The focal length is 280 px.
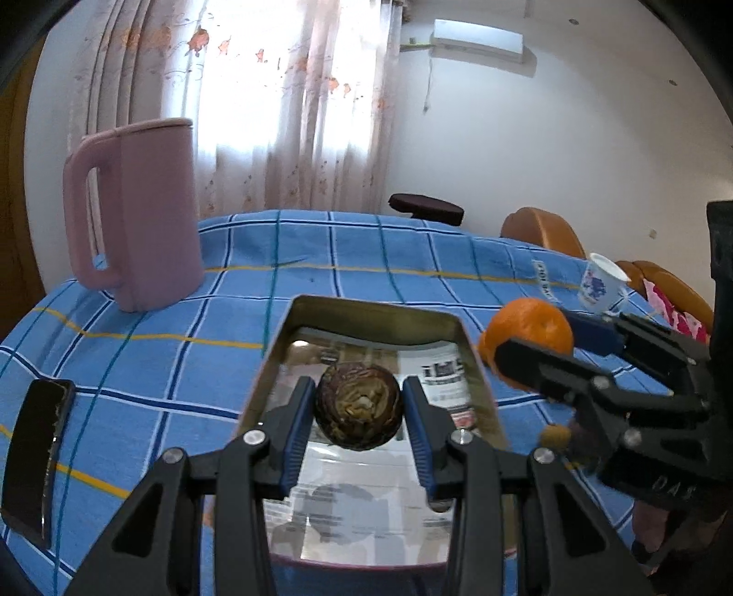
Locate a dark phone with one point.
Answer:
(37, 454)

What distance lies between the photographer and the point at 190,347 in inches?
8.61

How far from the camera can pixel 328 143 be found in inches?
58.66

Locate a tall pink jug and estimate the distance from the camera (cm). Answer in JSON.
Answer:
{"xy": [138, 216], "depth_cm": 21.1}

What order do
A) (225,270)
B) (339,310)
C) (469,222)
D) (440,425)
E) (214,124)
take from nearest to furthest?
(440,425), (339,310), (225,270), (214,124), (469,222)

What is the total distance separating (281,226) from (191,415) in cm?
29.8

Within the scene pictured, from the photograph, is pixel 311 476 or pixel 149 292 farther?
pixel 149 292

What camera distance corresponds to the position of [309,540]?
112 millimetres

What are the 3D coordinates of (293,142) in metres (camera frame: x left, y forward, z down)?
(0.315, 1.147, -0.828)

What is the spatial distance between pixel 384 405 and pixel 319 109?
5.357ft

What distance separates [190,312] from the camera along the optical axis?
265mm

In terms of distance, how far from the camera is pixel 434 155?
216.9cm

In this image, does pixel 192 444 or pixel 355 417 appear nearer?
pixel 355 417

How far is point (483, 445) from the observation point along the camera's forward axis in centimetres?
7.1

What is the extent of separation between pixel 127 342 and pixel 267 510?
214mm

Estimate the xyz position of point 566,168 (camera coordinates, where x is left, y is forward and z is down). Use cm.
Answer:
(-184.0, 172.2, -128.8)

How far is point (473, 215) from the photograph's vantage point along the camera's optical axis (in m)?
2.29

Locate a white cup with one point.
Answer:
[599, 285]

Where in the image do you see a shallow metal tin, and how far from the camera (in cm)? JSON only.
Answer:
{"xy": [472, 361], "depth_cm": 20.0}

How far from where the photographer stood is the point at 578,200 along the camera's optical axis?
70.80 inches

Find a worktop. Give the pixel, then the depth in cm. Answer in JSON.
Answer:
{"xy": [138, 366], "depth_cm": 18.7}

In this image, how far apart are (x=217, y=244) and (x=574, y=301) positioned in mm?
640
